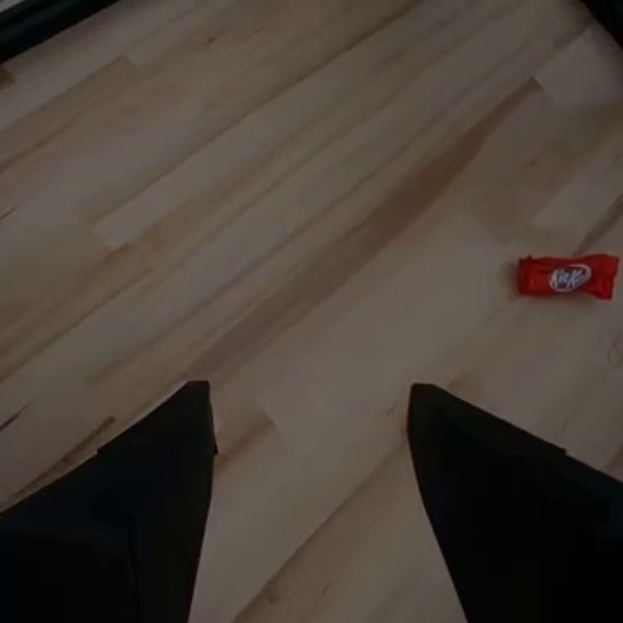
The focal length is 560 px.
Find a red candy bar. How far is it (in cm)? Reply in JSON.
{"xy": [549, 276], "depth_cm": 44.5}
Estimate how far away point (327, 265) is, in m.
0.417
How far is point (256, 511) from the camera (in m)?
0.366
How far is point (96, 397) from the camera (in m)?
0.357
